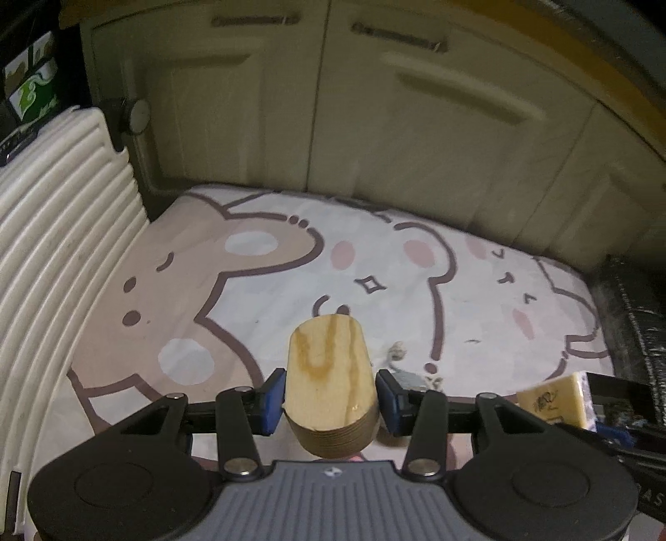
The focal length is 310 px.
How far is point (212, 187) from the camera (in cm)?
41.9
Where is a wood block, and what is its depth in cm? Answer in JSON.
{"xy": [331, 408], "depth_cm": 10.9}
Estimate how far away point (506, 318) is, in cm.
35.7
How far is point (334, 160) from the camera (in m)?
0.378
